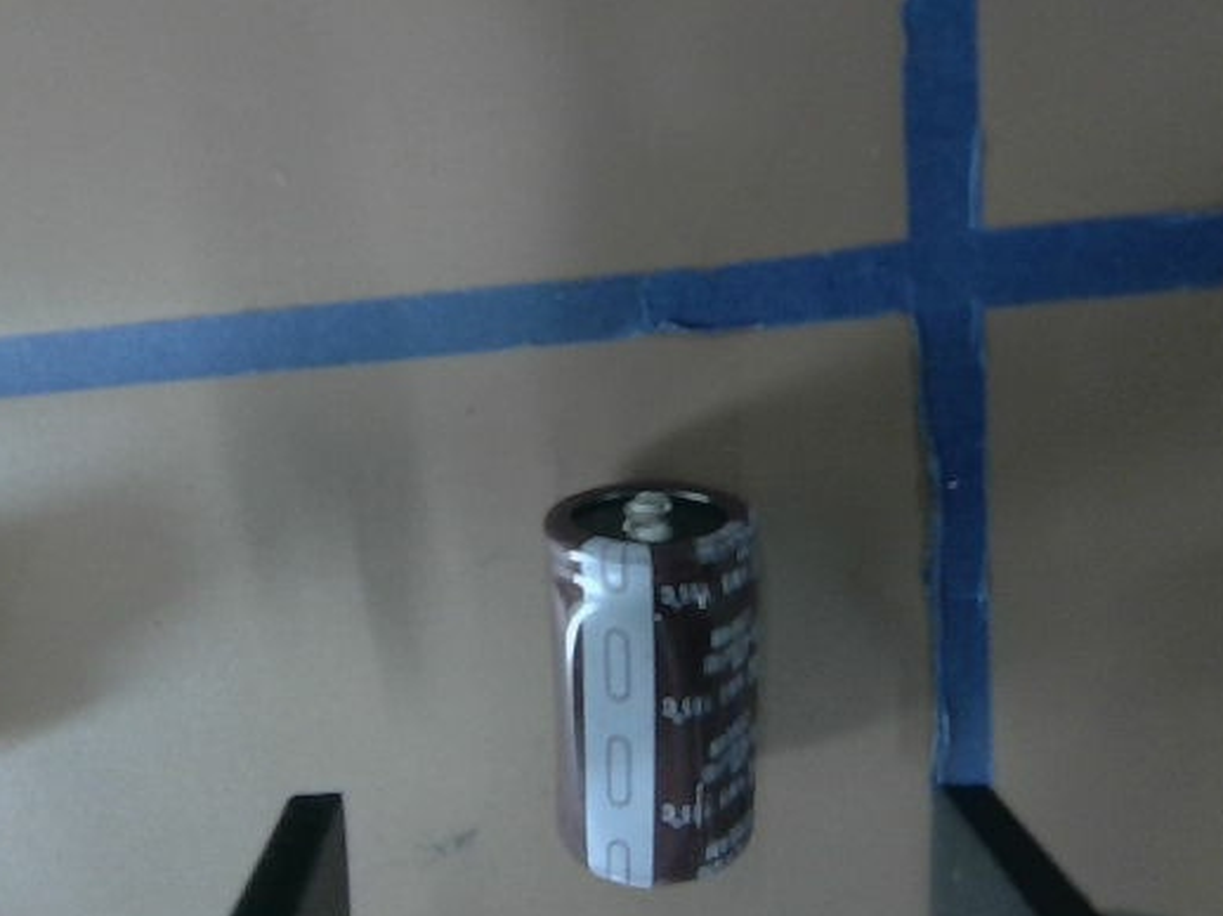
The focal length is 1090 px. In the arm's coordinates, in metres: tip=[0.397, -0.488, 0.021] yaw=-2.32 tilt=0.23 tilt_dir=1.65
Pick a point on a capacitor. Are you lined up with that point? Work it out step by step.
Capacitor: pixel (652, 560)
Going straight down, the gripper lands at: (631, 828)
Error right in the picture: about 0.002 m
Error up in the picture: about 0.046 m
Picture right, in the arm's axes = (cos(yaw), sin(yaw)) = (cos(-2.32), sin(-2.32)) = (-0.681, -0.732)
Picture up, in the arm's axes = (-sin(yaw), cos(yaw)) = (0.732, -0.681)
Move = error right * picture right + error up * picture up = 0.002 * (-0.681, -0.732) + 0.046 * (0.732, -0.681) = (0.032, -0.033) m
Goal = tip + move = (0.397, -0.488) + (0.032, -0.033) = (0.429, -0.521) m
Distance to move = sqrt(0.032^2 + (-0.033)^2) = 0.046 m
Lined up (within 0.02 m)? 0.046 >= 0.02, so no
